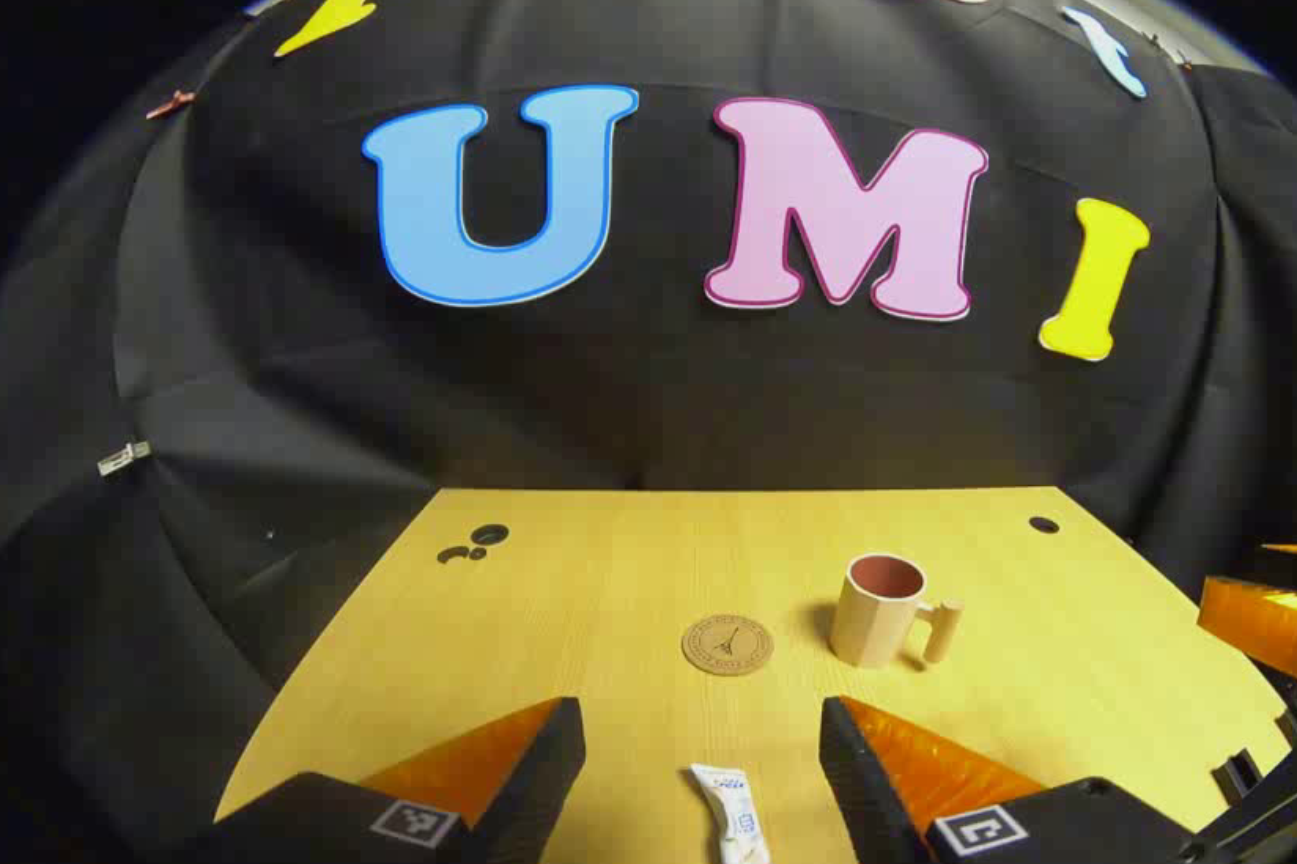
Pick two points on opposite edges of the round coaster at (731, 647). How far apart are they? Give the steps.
Physical span ≈ 9.3 cm
Opposite edges: (682, 644), (773, 644)
Span in the image = 773 - 682 = 91 px
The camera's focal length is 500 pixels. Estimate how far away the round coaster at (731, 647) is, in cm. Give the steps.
Depth = focal length · physical span / span in the image = 500 · 9.3 / 91 = 51.1 cm
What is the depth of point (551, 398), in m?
0.637
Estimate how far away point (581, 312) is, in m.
0.555
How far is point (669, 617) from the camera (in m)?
0.525
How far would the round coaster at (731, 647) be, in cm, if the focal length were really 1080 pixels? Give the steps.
Depth = focal length · physical span / span in the image = 1080 · 9.3 / 91 = 110.4 cm
